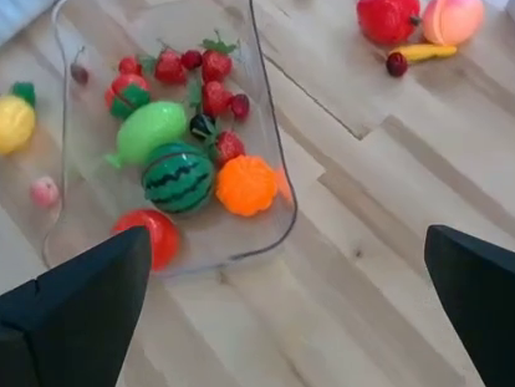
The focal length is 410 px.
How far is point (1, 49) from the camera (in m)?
0.466
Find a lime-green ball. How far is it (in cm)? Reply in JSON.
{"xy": [154, 126], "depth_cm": 35.8}
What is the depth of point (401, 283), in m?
0.340
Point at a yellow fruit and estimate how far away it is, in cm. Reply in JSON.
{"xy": [8, 118], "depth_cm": 38.3}
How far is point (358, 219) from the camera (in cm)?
36.2
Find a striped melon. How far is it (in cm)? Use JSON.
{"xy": [179, 173], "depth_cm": 32.3}
